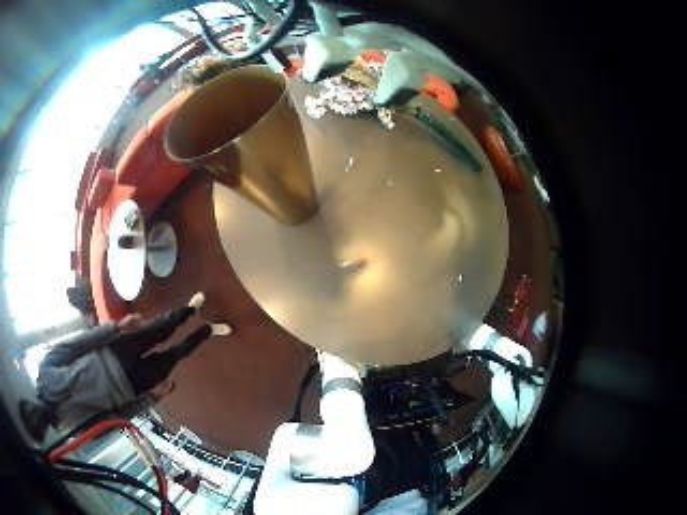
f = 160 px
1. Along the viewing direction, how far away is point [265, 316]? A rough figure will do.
The depth is 50 inches.
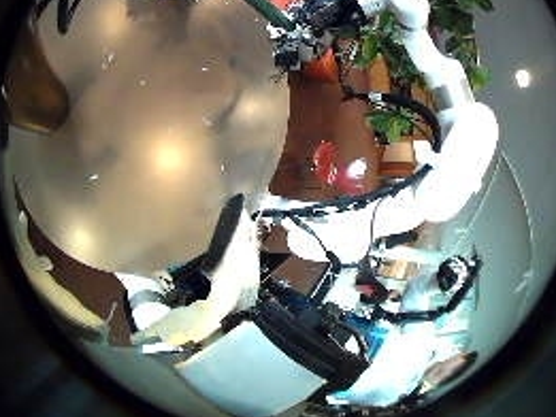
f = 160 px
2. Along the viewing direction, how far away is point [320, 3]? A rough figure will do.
The depth is 5 inches.
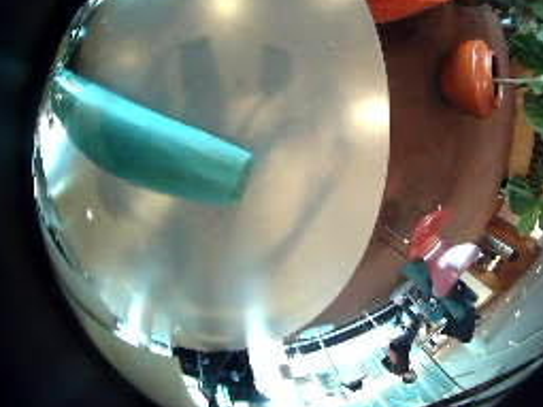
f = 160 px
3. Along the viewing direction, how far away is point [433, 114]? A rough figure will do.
The depth is 28 inches.
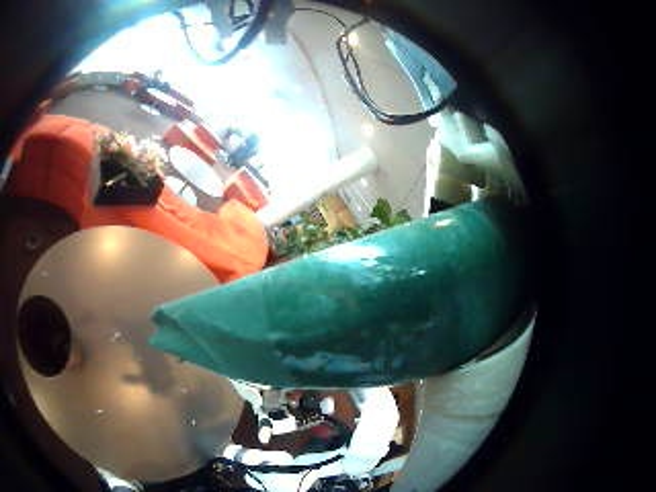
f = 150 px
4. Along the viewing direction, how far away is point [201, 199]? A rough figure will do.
The depth is 98 inches.
